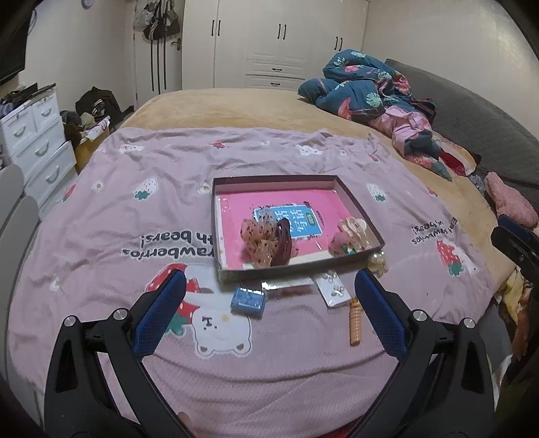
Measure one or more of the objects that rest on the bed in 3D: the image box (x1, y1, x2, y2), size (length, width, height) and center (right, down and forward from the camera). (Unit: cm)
- small blue box: [230, 287, 265, 317], [4.4, 3.3, 1.7], [-2.9, 11.5, 26.9] cm

